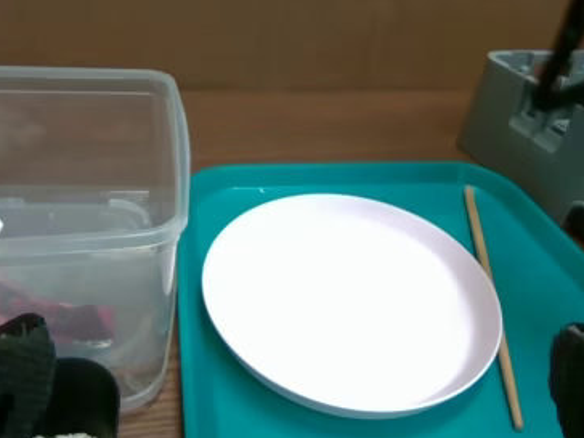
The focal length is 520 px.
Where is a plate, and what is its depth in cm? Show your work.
Location: (352, 300)
Opposite edges: (205, 258), (494, 354)
Span in pixels = sqrt((494 - 205)^2 + (354 - 258)^2) = 305 px
Actual span: about 18.1 cm
Distance = focal length * actual span / span in pixels = 520 * 18.1 / 305 = 30.9 cm
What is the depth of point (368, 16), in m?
0.622
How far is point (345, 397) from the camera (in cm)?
27.3
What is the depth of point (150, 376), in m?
0.260
